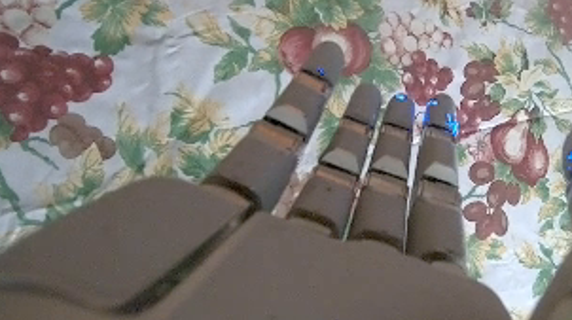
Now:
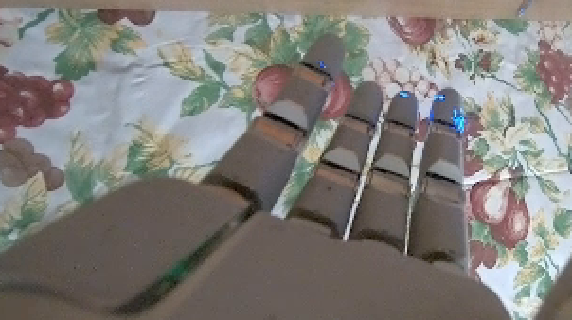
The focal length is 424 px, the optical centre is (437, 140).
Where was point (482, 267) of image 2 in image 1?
[506, 205]
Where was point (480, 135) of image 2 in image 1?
[496, 80]
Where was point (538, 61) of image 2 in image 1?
[547, 4]
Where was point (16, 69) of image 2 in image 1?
[59, 48]
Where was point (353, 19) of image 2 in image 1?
out of view
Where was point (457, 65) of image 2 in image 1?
[468, 13]
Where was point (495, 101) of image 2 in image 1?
[508, 46]
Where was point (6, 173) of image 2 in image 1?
[64, 146]
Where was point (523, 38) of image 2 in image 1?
out of view
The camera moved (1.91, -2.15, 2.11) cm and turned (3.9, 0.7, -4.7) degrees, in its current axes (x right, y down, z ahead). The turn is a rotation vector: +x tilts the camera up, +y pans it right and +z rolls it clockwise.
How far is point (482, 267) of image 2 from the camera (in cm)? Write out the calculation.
In image 1: (506, 205)
Lens distortion: small, but non-square pixels can throw off triangulation
Depth by eye ~ 49.0 cm
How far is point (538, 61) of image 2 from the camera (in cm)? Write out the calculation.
In image 1: (547, 4)
Lens distortion: small, but non-square pixels can throw off triangulation
Depth by eye ~ 57.0 cm
